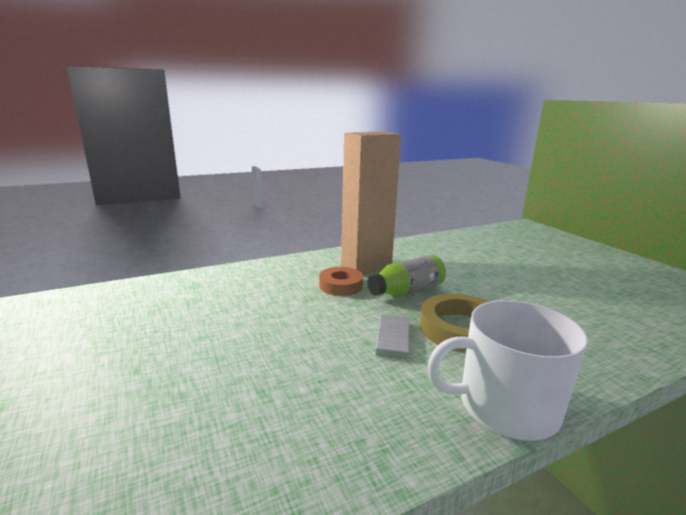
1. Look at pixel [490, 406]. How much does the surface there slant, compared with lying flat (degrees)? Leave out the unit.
88
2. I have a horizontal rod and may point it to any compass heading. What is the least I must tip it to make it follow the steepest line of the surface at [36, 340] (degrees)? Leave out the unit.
0
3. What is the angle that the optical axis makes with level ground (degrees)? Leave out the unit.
22
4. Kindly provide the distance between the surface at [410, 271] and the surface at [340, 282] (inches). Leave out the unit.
4.1
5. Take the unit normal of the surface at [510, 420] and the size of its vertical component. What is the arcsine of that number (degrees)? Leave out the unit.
2
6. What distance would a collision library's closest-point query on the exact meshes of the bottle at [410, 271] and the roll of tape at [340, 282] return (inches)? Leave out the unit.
0.7
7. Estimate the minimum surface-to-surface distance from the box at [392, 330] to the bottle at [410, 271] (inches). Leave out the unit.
1.8
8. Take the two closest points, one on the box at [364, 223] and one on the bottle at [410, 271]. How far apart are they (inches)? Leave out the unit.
2.3
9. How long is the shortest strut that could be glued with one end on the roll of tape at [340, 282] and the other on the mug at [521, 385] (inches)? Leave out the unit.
8.9
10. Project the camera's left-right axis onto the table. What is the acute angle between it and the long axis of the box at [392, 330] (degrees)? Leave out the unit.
81
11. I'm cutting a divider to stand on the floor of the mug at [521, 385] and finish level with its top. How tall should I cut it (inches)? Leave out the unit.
3.3
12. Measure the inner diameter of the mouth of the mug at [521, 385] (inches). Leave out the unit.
3.7
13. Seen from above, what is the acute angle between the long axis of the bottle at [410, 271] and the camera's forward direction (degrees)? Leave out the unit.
58
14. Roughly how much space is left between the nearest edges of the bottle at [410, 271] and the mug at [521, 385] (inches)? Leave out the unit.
6.9
